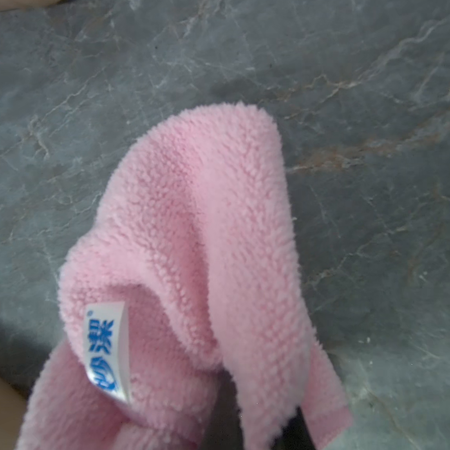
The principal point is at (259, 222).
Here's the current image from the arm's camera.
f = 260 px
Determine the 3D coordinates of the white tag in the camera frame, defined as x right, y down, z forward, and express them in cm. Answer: -4.9, 3.0, 8.6
